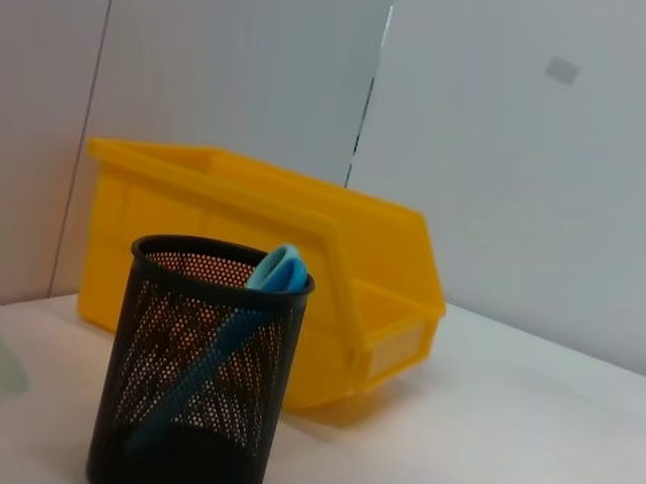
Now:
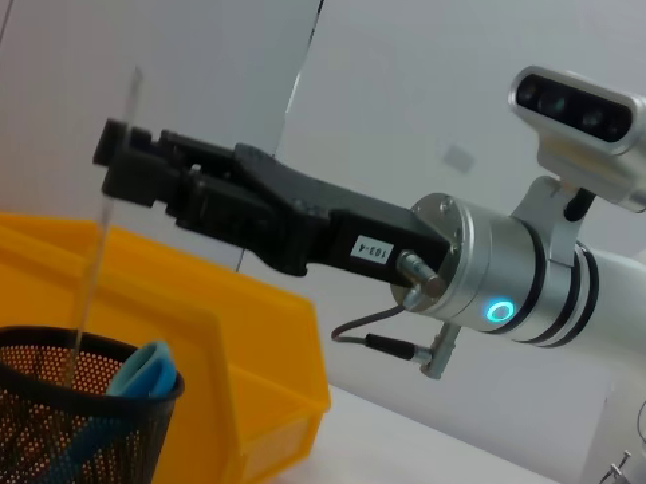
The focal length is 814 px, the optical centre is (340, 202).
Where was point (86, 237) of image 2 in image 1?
[206, 163]
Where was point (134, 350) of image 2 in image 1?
[266, 254]
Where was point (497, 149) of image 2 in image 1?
[604, 57]
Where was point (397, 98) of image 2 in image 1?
[496, 12]
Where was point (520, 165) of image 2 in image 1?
[628, 72]
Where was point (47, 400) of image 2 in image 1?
[197, 294]
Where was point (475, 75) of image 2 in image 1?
out of view
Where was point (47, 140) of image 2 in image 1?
[164, 72]
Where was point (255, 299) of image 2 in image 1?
[367, 213]
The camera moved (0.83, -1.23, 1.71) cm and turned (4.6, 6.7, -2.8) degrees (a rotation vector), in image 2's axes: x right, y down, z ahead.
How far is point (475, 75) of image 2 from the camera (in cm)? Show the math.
In image 1: out of view, so can't triangulate
Estimated depth ~ 83.7 cm
